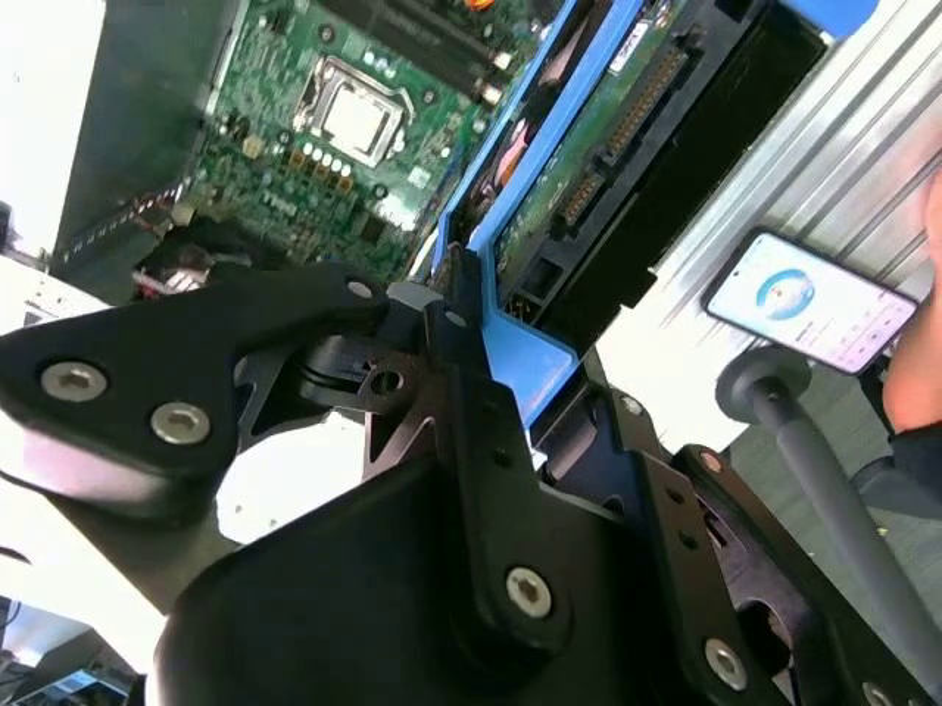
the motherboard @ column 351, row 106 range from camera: 38.7 cm.
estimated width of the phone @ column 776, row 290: 7.8 cm.
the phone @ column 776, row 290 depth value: 45.5 cm.
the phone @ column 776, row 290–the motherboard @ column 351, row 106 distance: 34.7 cm.
